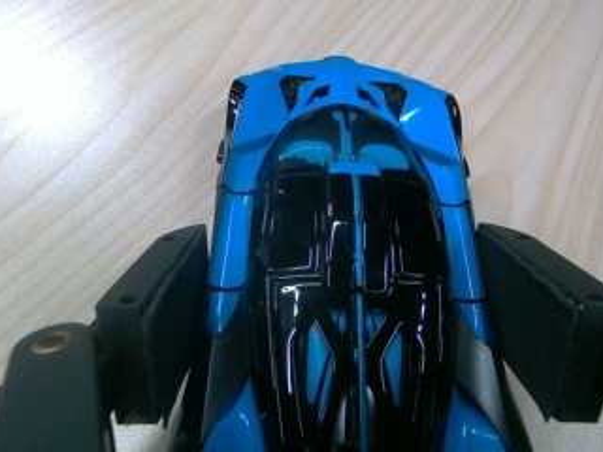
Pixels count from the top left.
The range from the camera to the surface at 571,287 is 65 millimetres.
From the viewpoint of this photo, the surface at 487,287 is 84 millimetres away.
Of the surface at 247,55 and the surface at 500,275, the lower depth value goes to the surface at 500,275.
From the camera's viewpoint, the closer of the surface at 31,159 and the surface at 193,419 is the surface at 193,419.
